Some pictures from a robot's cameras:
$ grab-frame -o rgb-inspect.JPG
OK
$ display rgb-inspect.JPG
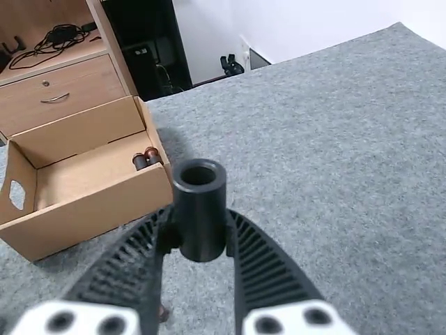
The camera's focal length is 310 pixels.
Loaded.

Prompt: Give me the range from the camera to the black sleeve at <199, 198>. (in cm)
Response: 11.1 cm.

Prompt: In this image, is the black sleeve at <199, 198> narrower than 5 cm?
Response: Yes.

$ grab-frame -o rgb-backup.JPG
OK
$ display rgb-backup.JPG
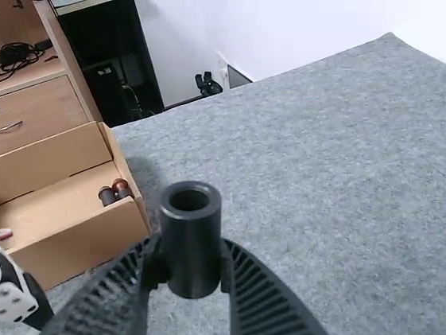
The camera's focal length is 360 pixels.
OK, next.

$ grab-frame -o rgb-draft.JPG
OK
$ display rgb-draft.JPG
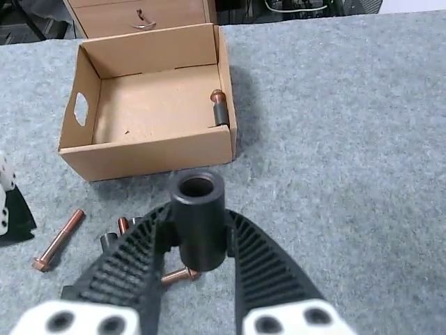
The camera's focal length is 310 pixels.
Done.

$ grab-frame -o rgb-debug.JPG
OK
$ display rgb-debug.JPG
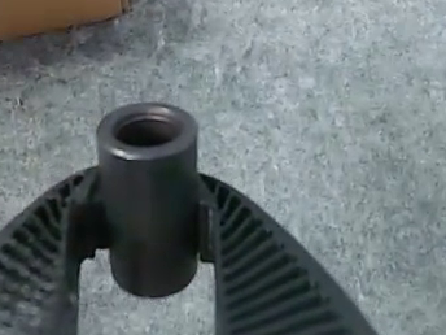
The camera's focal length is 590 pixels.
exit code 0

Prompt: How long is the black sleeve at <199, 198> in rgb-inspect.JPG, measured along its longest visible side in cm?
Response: 4.2 cm.

